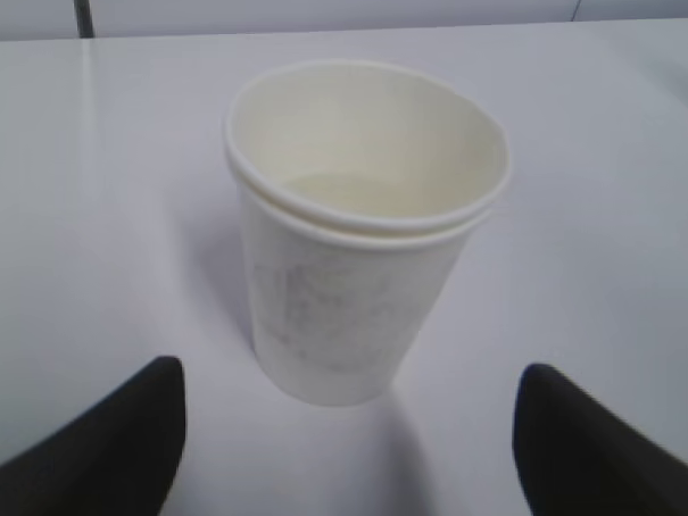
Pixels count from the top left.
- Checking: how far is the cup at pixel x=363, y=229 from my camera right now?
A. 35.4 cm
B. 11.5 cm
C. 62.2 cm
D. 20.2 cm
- B
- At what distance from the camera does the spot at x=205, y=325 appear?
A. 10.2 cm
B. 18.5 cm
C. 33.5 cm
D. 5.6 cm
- B
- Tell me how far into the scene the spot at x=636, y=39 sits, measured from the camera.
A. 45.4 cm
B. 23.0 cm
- A
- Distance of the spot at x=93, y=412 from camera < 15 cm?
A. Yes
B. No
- A
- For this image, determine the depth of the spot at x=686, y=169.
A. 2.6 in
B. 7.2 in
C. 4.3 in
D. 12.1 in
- D
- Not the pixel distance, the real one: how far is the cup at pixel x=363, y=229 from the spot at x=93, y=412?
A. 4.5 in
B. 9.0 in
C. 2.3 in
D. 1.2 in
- C
